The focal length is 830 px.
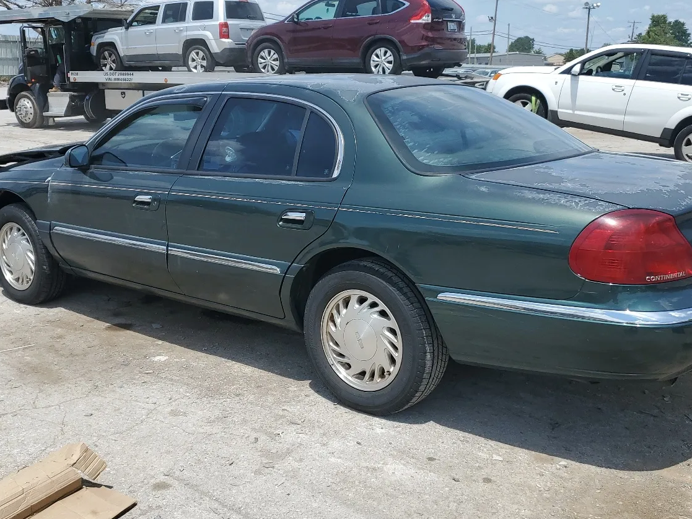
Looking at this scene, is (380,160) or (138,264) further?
(138,264)

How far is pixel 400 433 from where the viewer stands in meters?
3.88

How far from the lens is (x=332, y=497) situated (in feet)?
10.9

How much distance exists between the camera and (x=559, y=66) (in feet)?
44.0

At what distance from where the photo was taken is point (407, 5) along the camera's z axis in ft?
42.3

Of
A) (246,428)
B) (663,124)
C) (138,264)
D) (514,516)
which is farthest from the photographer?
(663,124)

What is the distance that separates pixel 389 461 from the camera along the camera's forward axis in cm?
361

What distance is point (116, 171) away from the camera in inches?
202

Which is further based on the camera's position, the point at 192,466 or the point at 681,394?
the point at 681,394

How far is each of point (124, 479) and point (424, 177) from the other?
186 cm

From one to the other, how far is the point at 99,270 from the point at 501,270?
2.87 meters

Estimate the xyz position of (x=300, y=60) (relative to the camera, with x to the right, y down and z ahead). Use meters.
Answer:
(-0.77, -3.40, 14.11)

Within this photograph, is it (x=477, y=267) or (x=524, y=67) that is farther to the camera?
(x=524, y=67)

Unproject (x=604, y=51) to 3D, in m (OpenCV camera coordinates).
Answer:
(4.08, -3.29, 12.96)

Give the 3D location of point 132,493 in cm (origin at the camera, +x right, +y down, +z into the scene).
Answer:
(-86, 95, 337)

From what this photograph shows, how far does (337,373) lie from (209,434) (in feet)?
2.27

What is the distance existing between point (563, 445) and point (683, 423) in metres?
0.65

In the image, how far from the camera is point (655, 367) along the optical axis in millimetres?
3313

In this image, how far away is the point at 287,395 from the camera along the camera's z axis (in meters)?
4.31

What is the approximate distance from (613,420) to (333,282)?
1504mm

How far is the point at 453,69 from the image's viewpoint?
15.8 meters

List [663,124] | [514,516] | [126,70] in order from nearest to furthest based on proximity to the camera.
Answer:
[514,516]
[663,124]
[126,70]

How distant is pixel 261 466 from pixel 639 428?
1.78 m
